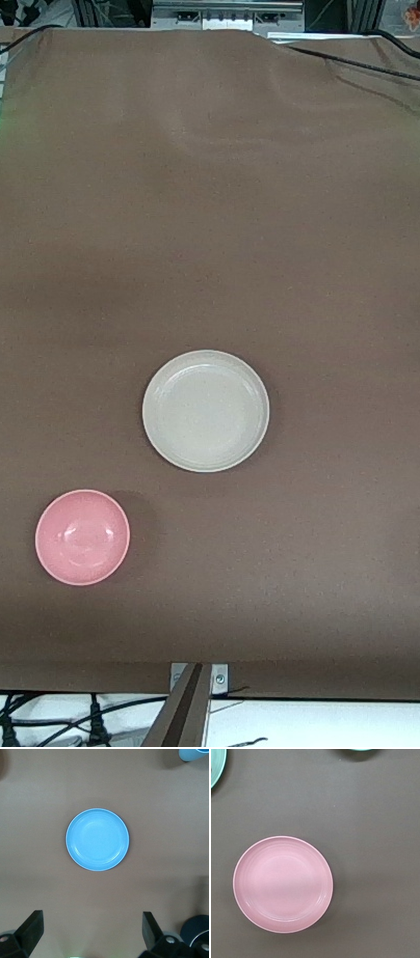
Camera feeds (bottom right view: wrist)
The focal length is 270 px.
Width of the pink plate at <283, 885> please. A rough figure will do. I'd estimate 20 centimetres.
